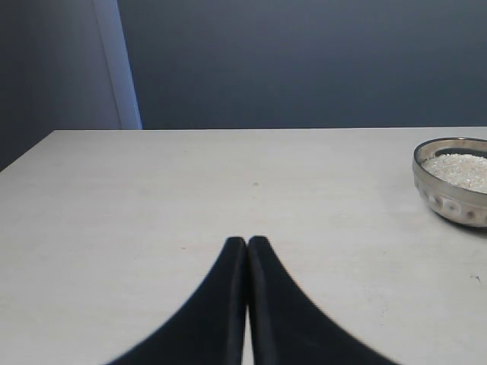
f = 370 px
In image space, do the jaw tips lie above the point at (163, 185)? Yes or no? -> no
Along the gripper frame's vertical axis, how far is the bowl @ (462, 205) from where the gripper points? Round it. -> down: 11 cm
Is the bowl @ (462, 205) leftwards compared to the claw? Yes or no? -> no
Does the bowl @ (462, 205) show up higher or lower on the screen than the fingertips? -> higher
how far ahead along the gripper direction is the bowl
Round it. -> 27 cm
